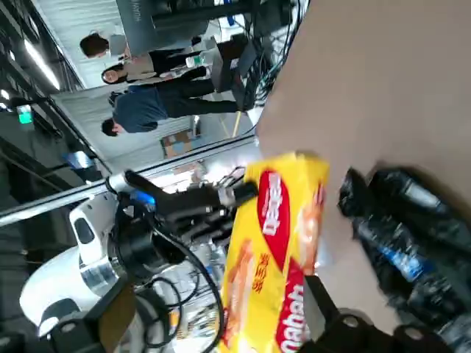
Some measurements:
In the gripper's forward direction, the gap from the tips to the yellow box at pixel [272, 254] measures 0.082m.
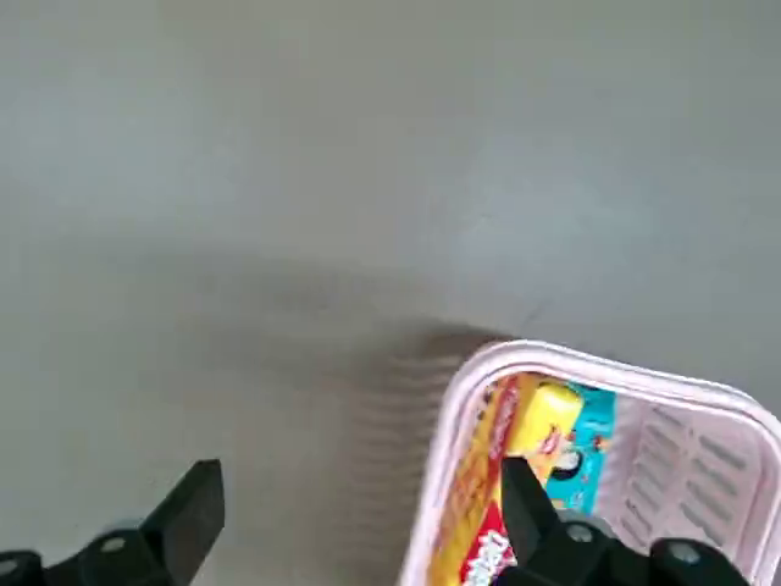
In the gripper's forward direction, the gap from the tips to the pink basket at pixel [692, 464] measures 0.164m.
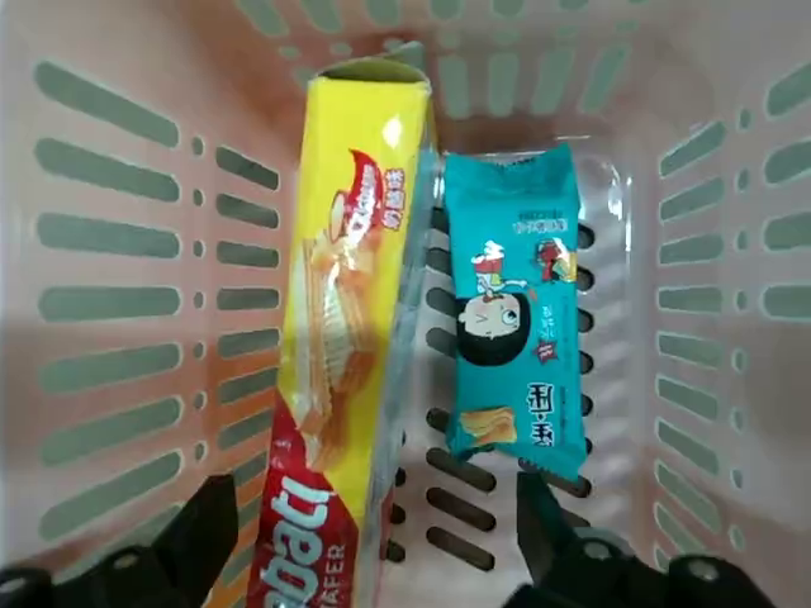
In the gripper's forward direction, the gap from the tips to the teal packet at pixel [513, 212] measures 0.039m.
